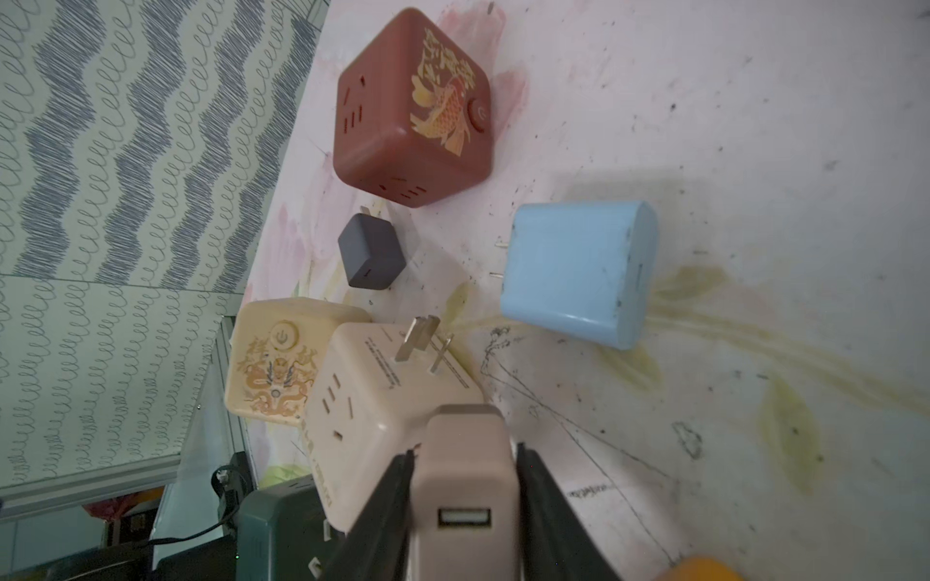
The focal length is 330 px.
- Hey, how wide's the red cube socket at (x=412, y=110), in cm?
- The span of the red cube socket at (x=412, y=110) from edge to edge is 8.0 centimeters.
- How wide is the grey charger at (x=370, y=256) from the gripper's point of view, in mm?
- To grasp the grey charger at (x=370, y=256), the gripper must open about 36 millimeters.
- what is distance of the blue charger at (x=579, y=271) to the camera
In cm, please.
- Relative to the camera, the blue charger at (x=579, y=271) sits at a depth of 10.1 centimeters.
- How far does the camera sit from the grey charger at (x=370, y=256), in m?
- The grey charger at (x=370, y=256) appears at a camera distance of 0.187 meters.
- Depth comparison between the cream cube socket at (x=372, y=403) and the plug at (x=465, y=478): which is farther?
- Between the cream cube socket at (x=372, y=403) and the plug at (x=465, y=478), the one lying at greater depth is the cream cube socket.
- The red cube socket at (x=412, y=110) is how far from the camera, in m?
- Looking through the camera, the red cube socket at (x=412, y=110) is about 0.126 meters away.
